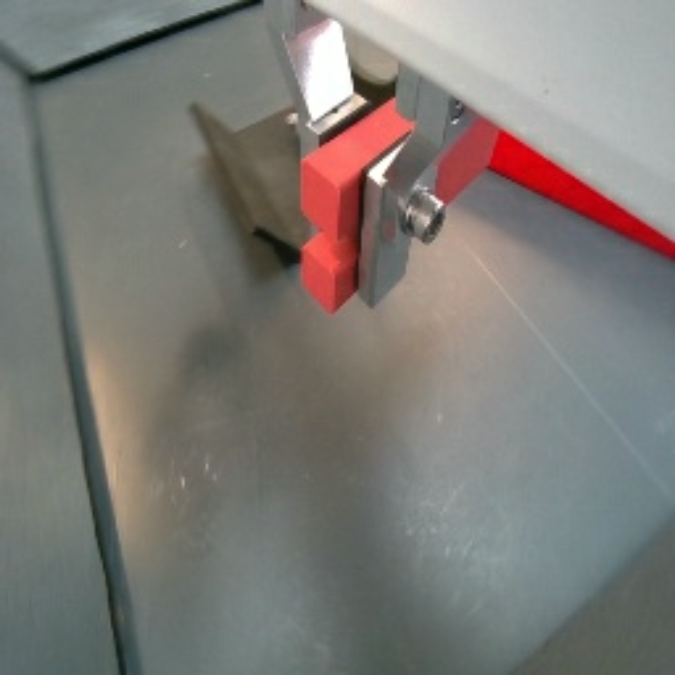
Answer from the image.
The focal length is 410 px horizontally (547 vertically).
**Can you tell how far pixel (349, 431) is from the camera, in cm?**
Its depth is about 22.3cm.

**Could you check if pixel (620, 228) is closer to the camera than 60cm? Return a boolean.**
true

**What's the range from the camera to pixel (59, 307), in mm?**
Roughly 263mm from the viewpoint.

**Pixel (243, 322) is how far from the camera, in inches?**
The camera is 10.1in from pixel (243, 322).

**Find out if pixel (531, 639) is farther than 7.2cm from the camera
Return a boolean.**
true

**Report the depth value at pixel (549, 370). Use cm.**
It's 23.4cm away.

